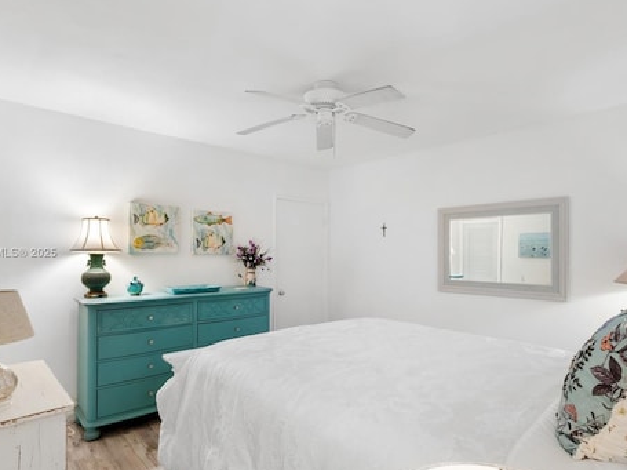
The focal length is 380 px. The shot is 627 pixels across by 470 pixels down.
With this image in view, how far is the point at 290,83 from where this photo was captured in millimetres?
2444

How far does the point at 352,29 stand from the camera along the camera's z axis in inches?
74.1

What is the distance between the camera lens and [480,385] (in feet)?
4.97

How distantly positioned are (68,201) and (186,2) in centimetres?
210

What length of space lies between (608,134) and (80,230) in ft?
13.6

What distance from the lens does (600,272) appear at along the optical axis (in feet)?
9.25

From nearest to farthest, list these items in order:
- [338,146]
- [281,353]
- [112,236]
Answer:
[281,353]
[112,236]
[338,146]

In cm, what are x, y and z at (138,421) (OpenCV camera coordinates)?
(-142, 152, 305)

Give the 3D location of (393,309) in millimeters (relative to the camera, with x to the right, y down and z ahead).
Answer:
(900, 843, 4206)

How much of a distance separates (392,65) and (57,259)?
9.32ft

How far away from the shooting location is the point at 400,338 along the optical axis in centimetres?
230

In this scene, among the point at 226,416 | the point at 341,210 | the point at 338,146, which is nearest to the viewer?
the point at 226,416

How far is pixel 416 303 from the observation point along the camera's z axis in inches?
157

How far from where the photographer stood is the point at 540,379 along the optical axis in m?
1.57

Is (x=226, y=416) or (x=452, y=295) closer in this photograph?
(x=226, y=416)

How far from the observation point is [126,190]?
11.1 ft

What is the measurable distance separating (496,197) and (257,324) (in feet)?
8.29

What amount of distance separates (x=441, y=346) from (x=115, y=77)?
2552mm

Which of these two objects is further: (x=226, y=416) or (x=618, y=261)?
(x=618, y=261)

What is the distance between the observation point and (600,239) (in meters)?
2.84

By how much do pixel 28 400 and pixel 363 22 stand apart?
2189 mm

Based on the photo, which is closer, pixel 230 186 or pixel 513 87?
pixel 513 87

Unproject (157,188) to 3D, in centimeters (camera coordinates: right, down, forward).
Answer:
(-143, -42, 355)
